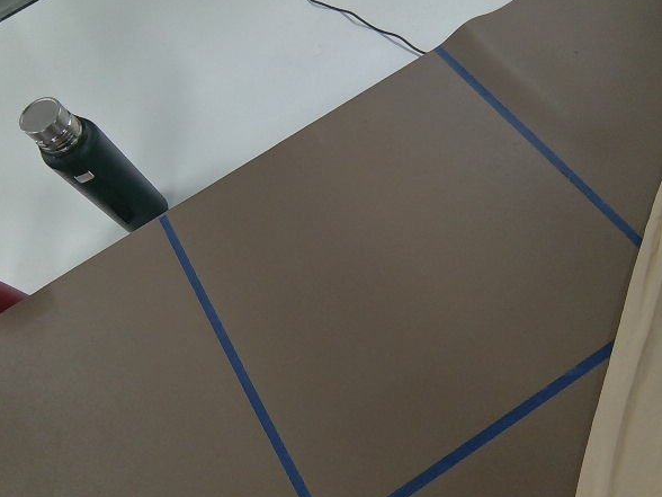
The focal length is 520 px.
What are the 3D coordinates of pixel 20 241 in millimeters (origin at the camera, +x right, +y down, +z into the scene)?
(-464, -10, 791)

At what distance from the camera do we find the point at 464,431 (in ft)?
1.552

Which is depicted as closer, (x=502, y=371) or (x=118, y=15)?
(x=502, y=371)

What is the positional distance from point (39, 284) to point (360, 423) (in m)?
0.525

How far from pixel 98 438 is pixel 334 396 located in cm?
24.6

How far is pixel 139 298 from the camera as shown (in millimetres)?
593

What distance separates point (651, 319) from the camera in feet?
1.556

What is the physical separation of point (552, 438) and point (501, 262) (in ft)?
0.566

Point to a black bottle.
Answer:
(98,168)

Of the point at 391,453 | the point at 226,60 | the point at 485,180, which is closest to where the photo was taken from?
the point at 391,453

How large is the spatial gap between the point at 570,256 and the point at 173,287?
1.388ft

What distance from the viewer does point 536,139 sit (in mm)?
582

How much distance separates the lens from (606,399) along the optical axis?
0.455 meters

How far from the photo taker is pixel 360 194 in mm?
596

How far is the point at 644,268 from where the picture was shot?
0.498 meters

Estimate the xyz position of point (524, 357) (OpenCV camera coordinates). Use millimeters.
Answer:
(182, 103, 489)

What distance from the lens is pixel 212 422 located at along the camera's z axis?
519 millimetres

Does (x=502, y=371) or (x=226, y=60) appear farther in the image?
(x=226, y=60)
